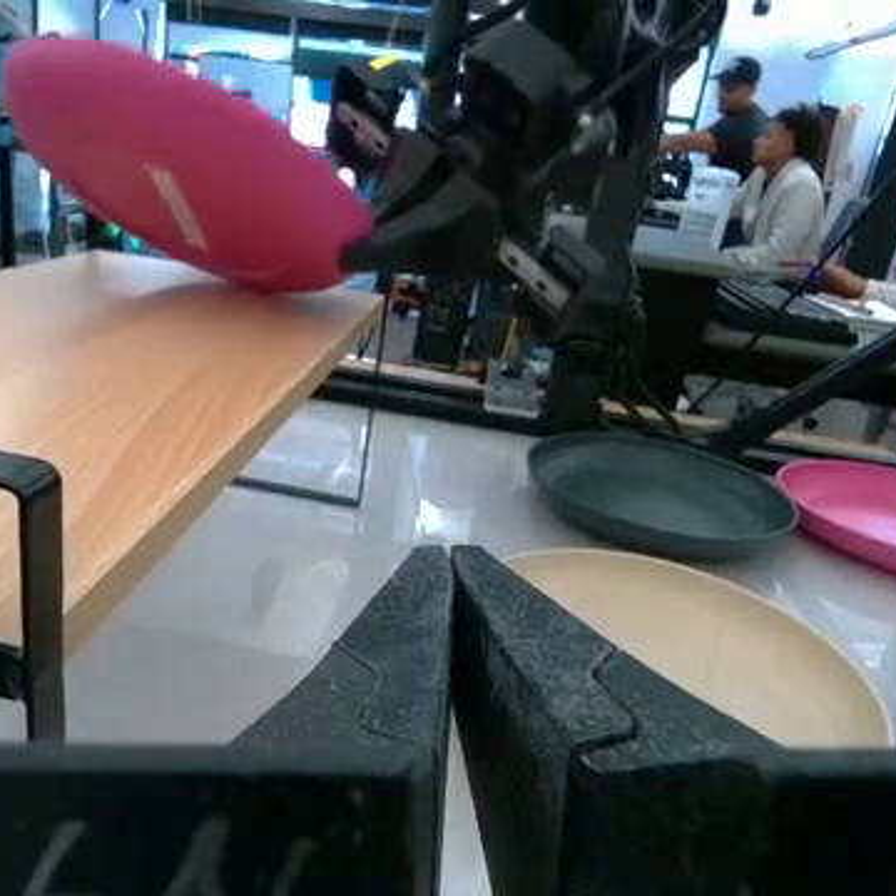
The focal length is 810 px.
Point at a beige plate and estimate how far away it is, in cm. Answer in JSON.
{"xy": [715, 638], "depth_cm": 42.5}
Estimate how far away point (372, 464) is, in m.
0.640
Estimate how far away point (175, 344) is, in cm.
33.3
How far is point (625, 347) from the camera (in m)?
0.735
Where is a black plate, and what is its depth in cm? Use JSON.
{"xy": [650, 494], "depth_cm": 63.2}
